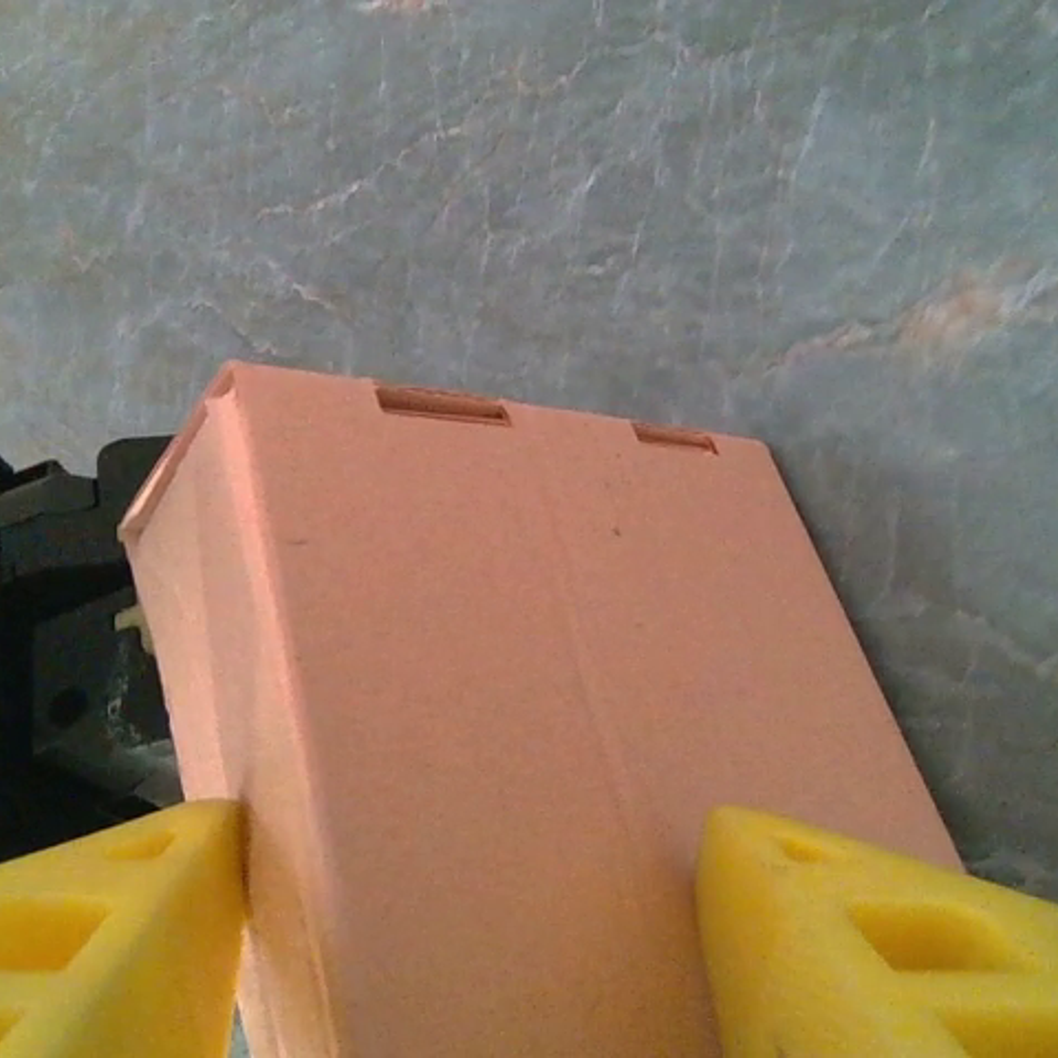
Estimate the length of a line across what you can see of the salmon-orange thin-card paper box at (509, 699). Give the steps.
Actual size ≈ 9.9 cm
Edge pixels: (184, 779), (844, 618)
Apparent size = √((844 - 184)² + (779 - 618)²) = 679 px
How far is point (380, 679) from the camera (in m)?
0.086
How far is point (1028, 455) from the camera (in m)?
0.127
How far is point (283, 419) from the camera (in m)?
0.096
